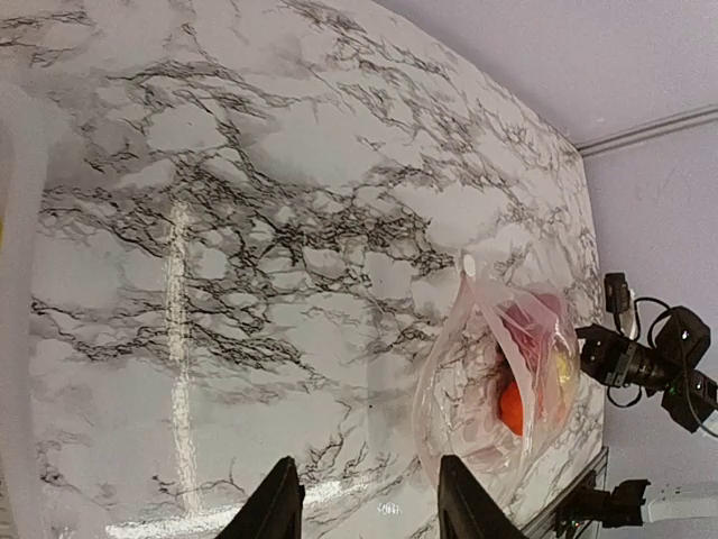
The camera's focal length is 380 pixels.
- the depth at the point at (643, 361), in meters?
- 0.407m
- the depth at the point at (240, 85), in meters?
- 0.262m
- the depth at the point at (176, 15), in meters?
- 0.228m
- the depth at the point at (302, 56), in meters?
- 0.302m
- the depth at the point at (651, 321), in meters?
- 0.668m
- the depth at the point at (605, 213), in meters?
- 0.765m
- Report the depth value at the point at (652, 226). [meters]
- 0.678m
